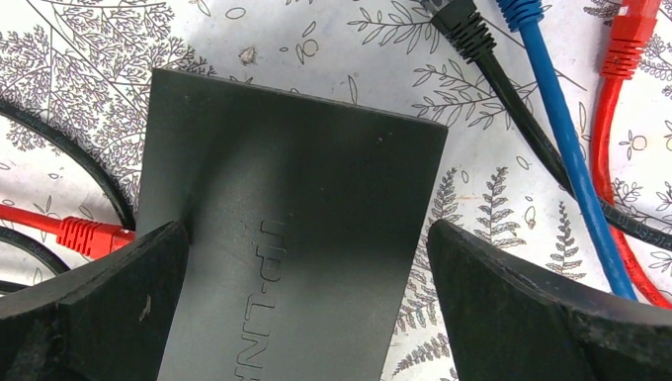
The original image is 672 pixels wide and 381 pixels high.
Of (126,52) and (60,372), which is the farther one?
(126,52)

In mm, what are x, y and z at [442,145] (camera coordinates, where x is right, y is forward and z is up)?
(36, 146, 15)

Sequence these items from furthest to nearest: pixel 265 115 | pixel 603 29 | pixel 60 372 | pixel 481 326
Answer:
pixel 603 29 > pixel 265 115 > pixel 481 326 > pixel 60 372

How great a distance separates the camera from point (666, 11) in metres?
0.159

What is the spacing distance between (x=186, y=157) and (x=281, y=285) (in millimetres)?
56

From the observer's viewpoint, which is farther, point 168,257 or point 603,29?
point 603,29

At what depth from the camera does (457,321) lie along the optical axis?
0.124 m

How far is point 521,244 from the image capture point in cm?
18.1

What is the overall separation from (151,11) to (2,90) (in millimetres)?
69

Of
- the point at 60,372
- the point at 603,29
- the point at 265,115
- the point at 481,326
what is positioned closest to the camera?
the point at 60,372

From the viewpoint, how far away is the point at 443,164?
17.1 cm

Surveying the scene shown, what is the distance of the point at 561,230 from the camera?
180mm

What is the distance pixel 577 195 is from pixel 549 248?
43mm

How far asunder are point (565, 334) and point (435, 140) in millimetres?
83

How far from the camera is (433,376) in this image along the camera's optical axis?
19.7cm

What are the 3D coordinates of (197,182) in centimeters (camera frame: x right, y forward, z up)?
(-4.8, 14.4, 0.3)

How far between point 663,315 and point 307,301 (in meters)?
0.108

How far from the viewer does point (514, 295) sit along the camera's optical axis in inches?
3.54

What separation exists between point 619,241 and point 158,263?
17.2 centimetres

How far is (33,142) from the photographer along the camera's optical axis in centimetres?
16.4

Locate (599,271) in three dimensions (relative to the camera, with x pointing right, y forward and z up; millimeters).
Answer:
(109, 185, -34)

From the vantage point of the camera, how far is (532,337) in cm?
8.3
